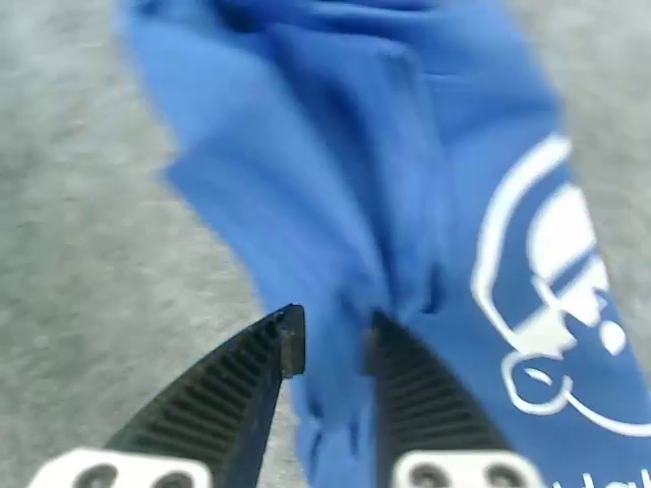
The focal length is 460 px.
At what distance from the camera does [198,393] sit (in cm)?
9.4

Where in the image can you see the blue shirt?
(336,153)

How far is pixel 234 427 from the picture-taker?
87 millimetres

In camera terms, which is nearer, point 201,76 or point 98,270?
point 201,76

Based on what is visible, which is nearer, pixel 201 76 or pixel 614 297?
pixel 201 76

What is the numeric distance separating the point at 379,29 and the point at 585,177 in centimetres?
9.2

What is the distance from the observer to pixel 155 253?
168mm

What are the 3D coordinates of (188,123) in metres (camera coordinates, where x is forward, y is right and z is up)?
(0.141, -0.045, 0.037)

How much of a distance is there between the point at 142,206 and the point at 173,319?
0.045 meters

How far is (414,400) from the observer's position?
0.094 meters

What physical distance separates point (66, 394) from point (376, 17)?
178mm

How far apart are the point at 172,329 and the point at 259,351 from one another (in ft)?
0.264

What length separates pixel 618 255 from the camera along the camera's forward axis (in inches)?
6.97

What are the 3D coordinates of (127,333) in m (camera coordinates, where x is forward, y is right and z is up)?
(0.177, -0.080, -0.034)

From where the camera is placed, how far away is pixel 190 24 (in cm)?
13.4

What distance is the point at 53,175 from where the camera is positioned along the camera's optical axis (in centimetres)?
15.6

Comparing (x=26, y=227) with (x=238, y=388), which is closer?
(x=238, y=388)

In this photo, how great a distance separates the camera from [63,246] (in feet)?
0.536
